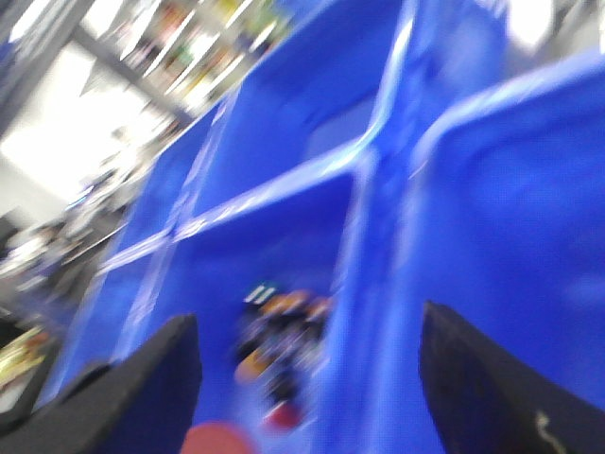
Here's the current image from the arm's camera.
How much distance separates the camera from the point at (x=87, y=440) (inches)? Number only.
2.6

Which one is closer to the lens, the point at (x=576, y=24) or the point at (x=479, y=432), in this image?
point at (x=479, y=432)

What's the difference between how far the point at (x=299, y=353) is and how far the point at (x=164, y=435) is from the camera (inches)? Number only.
16.8

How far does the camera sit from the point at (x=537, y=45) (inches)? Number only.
18.3

